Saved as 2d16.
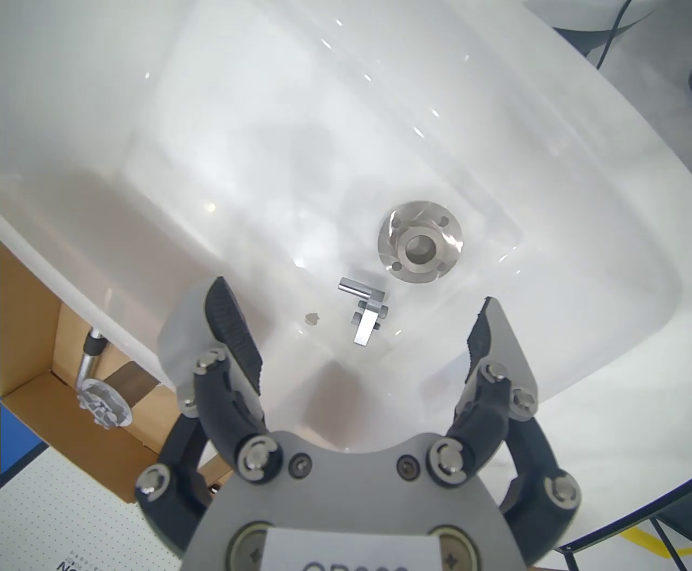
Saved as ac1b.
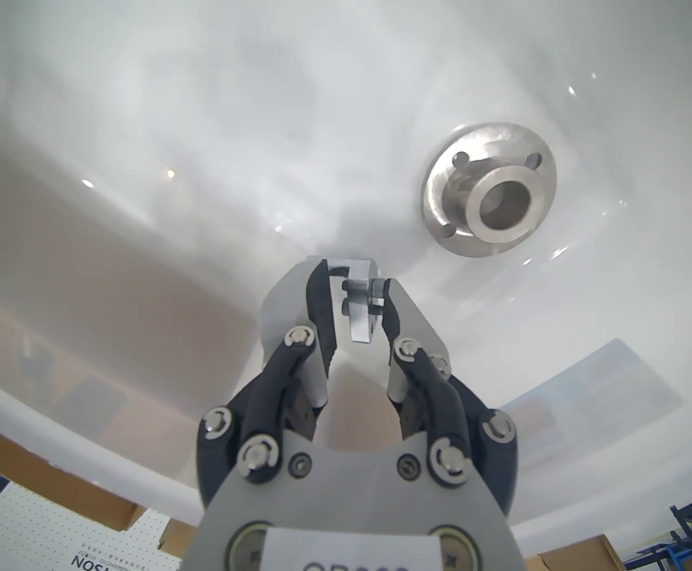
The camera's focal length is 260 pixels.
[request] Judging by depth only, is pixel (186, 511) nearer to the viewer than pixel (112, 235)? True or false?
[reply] True
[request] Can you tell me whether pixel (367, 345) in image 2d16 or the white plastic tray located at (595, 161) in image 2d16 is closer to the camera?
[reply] The white plastic tray located at (595, 161) in image 2d16 is the nearer one.
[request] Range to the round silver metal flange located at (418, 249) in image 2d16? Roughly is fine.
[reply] It's about 7in away.
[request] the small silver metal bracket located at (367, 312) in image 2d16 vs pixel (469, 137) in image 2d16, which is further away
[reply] The small silver metal bracket located at (367, 312) in image 2d16 is deeper.
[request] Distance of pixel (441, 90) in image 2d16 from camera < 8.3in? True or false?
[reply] True
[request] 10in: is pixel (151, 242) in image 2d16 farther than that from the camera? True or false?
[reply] False
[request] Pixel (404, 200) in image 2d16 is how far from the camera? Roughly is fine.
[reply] Roughly 7in from the viewpoint.
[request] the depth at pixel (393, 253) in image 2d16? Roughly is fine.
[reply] 7in.
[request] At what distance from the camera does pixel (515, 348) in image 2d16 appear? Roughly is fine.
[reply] It's roughly 4in from the lens.
